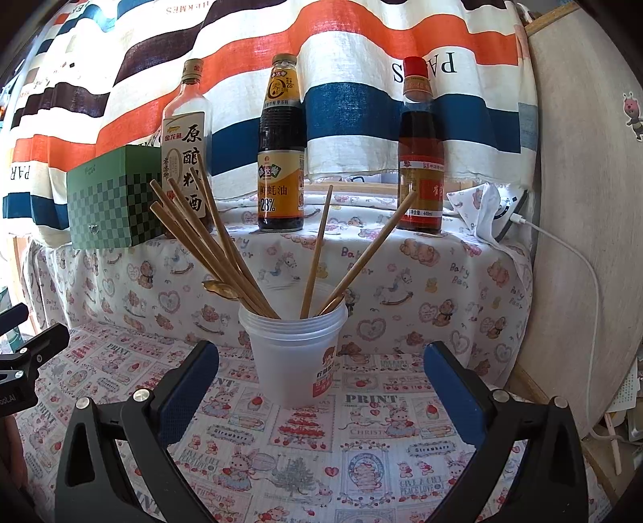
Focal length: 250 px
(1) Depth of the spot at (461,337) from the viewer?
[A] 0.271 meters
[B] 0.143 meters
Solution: A
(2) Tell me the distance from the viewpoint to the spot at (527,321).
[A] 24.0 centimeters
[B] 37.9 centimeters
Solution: A
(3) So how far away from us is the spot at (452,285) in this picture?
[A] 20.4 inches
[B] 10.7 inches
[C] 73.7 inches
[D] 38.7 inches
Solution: B
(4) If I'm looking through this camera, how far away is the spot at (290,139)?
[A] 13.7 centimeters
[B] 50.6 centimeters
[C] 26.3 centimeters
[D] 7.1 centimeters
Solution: C
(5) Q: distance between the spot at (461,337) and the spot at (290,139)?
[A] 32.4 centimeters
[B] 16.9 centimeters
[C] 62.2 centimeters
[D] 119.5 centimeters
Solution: A
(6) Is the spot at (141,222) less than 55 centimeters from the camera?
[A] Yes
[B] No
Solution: A
